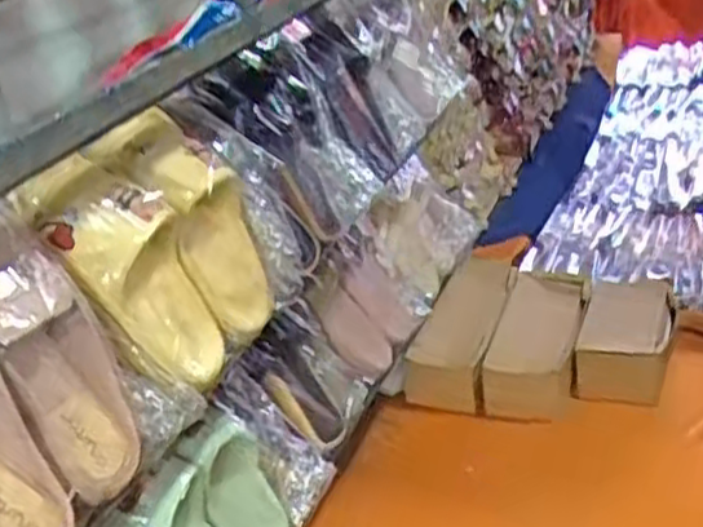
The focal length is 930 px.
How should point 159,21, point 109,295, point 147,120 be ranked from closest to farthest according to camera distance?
point 109,295 → point 147,120 → point 159,21

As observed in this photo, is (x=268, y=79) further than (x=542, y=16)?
No

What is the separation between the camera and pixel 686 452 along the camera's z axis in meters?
1.33

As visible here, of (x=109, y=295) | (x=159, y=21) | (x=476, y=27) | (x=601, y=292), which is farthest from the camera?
(x=476, y=27)

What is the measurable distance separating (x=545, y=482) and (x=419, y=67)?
0.62 metres

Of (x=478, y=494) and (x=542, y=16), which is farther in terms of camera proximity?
(x=542, y=16)

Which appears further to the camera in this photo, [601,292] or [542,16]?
[542,16]

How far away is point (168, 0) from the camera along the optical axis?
1222 millimetres

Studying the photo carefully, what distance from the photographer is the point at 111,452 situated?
67.5 centimetres

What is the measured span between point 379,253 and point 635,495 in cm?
51.9

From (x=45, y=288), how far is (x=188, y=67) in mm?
334

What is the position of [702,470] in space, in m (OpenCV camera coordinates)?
(0.513, 0.303, 1.341)

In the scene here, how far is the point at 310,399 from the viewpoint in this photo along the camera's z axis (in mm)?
1070

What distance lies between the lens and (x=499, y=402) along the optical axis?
1.28 metres

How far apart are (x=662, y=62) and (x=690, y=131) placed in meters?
0.41

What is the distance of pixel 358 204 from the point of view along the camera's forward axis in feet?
3.40

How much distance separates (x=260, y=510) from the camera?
0.92m

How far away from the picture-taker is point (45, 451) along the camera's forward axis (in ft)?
2.06

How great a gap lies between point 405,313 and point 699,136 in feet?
3.69

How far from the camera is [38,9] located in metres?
1.06

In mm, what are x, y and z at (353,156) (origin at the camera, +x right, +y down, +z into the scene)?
(2, -121, 1058)

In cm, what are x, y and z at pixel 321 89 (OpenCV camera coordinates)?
(-3.3, -19.2, 103.1)

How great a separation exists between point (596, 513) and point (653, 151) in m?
0.94
